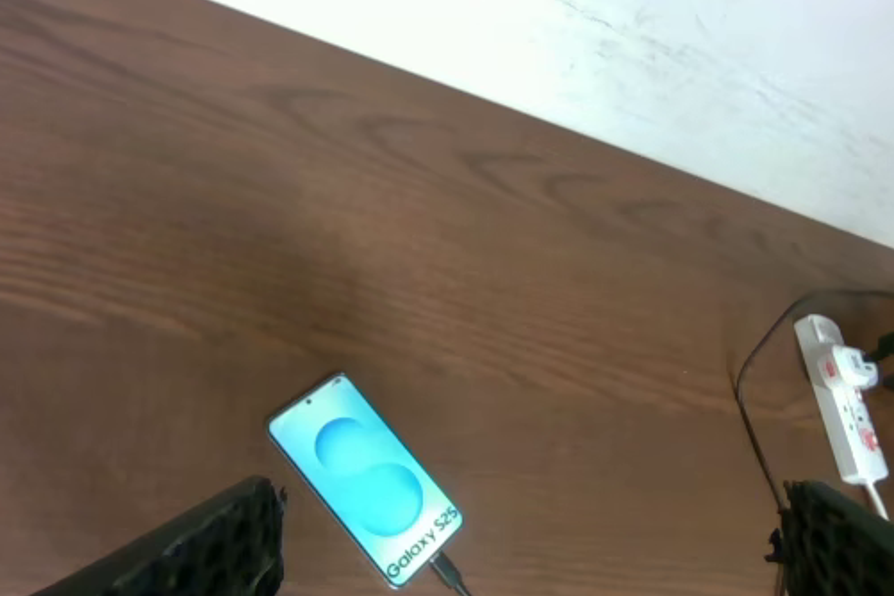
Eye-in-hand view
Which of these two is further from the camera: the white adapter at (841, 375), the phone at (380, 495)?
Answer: The white adapter
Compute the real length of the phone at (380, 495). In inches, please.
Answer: 5.7 in
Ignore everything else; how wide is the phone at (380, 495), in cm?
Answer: 6.6 cm
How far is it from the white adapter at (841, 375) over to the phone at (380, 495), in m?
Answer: 0.528 m
